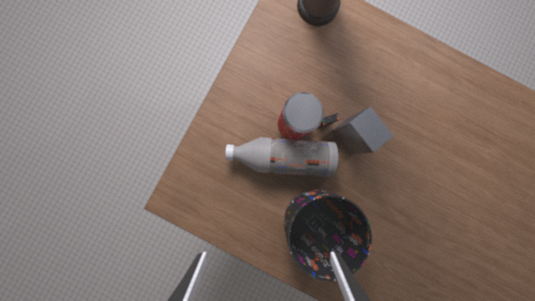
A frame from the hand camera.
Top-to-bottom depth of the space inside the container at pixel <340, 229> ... 10 centimeters
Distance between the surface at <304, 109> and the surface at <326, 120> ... 8 centimeters
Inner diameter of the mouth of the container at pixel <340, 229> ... 13 centimeters
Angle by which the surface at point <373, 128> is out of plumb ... 90°
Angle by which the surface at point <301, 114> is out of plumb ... 90°
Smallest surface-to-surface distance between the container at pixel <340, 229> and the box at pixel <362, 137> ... 9 centimeters
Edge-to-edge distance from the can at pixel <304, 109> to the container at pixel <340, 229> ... 10 centimeters
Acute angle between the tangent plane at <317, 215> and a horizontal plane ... 0°
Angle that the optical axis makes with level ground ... 86°
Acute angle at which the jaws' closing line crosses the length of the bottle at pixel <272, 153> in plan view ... 4°
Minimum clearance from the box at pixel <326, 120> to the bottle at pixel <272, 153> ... 3 centimeters
